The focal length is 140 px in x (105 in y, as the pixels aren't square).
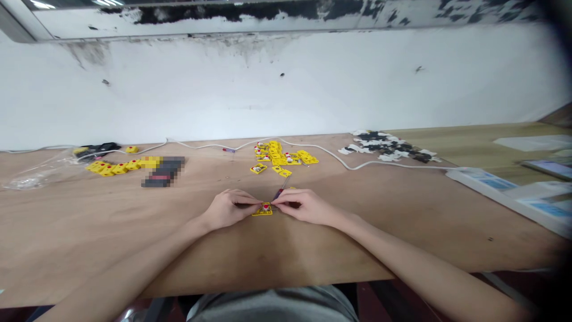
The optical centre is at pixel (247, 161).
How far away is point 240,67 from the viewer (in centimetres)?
44.2

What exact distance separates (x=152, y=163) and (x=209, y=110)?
1.113ft

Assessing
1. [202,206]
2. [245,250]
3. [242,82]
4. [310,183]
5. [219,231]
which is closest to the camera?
[245,250]

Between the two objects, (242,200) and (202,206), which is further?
(202,206)

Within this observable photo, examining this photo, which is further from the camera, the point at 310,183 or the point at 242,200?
the point at 310,183

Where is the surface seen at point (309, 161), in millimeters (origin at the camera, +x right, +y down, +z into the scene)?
(213, -1, 484)

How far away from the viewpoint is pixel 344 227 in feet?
0.846

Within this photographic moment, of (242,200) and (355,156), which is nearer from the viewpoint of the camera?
(242,200)

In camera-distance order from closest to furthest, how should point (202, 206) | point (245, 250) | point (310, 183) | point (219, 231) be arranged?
point (245, 250), point (219, 231), point (202, 206), point (310, 183)

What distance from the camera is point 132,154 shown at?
594 mm

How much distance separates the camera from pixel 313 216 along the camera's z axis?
0.271 meters

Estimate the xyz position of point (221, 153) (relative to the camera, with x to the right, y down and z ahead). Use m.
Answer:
(-0.097, -0.041, 0.553)

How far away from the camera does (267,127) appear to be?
625mm

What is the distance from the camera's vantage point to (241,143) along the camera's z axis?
0.605 metres

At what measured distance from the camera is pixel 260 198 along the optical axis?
1.187ft

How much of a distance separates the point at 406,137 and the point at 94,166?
49.50 inches

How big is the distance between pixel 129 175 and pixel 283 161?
529 mm

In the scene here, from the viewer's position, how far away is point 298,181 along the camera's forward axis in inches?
16.35

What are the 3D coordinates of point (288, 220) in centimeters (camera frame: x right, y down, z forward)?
(9.4, 17.4, 31.8)

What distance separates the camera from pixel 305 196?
0.925 feet

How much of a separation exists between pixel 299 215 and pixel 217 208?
0.166 meters

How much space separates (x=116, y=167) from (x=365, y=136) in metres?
1.015

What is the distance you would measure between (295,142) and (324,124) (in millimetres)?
174
